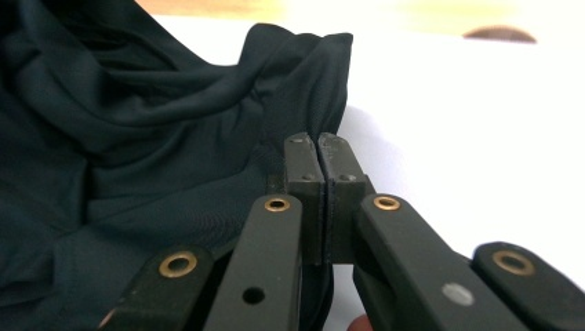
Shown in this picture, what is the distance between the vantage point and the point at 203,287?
0.174ft

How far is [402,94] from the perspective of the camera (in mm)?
177

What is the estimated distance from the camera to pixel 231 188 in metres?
0.169

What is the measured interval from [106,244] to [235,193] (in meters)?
0.077

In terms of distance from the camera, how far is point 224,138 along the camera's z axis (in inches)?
7.56

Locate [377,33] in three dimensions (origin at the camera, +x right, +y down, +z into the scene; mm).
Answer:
(60, -93, 212)

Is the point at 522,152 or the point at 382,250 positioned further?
the point at 522,152

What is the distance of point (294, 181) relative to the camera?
0.270ft

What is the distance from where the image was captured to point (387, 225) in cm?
6.5

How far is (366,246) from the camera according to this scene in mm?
75

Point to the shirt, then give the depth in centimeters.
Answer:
[138, 138], 19.5 centimeters

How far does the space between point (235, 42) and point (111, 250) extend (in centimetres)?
18.6

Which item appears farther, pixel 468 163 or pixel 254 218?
pixel 468 163

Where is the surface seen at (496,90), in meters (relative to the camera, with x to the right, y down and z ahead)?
(0.109, -0.040, 0.159)

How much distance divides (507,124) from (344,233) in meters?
0.117

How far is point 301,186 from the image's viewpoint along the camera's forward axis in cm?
8.2

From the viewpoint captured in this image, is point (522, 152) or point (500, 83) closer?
point (522, 152)

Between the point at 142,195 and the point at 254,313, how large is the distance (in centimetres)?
17.0
